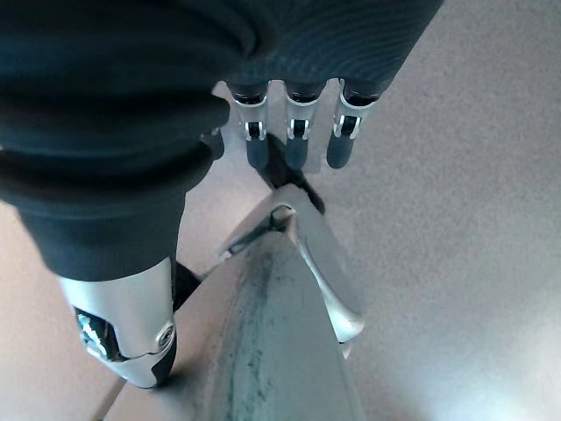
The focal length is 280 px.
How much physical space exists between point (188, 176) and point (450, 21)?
1.909 ft

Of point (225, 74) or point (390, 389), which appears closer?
point (225, 74)

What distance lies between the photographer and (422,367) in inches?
22.52

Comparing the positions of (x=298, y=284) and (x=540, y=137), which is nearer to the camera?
(x=298, y=284)

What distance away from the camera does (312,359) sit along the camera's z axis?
105 millimetres

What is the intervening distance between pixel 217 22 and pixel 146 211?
0.142 feet

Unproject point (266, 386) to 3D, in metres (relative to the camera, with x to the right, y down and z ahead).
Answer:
(-0.001, 0.050, 0.087)

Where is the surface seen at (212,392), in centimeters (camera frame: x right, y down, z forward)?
(-1.7, 5.1, 8.5)

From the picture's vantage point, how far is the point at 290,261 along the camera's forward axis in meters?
0.152

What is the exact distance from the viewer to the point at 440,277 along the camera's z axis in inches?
20.83

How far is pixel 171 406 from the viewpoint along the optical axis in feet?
0.288

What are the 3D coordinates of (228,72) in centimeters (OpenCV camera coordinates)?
(-0.9, -3.6, 6.6)

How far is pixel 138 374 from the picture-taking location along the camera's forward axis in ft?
0.296

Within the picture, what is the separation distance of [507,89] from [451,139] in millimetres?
111

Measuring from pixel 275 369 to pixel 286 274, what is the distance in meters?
0.054

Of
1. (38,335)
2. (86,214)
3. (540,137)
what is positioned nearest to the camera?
(86,214)

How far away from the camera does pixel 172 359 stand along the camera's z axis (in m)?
0.098

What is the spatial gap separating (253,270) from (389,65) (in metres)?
0.100

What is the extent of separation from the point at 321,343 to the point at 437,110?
0.506 metres

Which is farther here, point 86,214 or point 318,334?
point 318,334

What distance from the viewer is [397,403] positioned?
23.45 inches

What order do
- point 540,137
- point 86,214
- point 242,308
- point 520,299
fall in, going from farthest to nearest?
point 520,299, point 540,137, point 242,308, point 86,214

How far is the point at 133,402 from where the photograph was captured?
0.322 feet
